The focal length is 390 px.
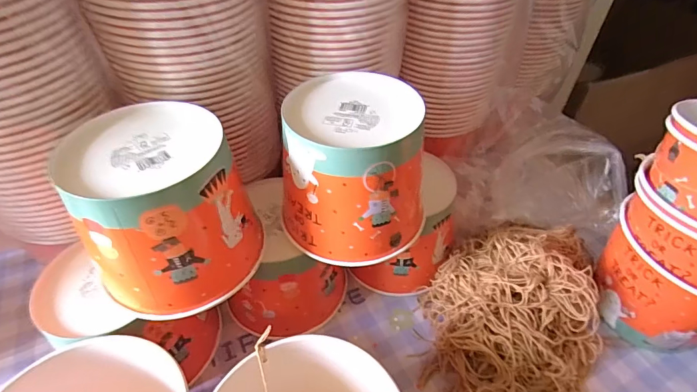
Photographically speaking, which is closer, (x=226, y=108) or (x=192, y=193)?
(x=192, y=193)

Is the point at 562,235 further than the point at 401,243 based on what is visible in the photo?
Yes

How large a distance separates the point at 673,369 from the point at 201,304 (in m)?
0.54

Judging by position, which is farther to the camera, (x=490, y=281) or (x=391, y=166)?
(x=490, y=281)

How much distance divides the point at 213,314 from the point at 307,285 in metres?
0.13

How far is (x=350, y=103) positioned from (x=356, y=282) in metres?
0.27

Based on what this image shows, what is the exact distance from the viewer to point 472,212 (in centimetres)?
51.7

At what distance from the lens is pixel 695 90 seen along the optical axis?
110.8 cm

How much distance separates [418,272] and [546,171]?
24.1cm

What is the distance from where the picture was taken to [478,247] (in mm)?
536

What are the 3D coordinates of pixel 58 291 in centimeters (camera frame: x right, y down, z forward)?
(-28.5, 9.4, 38.8)

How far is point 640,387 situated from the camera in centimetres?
44.7

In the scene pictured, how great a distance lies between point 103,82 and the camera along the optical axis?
0.37 meters

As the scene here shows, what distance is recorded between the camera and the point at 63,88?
344 mm

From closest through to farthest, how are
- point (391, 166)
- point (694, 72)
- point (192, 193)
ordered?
1. point (192, 193)
2. point (391, 166)
3. point (694, 72)

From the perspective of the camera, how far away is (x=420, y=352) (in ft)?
1.55

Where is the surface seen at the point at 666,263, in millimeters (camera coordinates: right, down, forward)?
(324, 69, 401)

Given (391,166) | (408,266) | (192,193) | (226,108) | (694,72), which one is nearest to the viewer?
(192,193)

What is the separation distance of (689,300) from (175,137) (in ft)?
1.70

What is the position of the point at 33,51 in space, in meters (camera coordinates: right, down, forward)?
(-0.251, -0.115, 0.314)

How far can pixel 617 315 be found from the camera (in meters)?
0.47

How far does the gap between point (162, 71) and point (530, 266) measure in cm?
44.4

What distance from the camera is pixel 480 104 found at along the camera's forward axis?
0.54 m
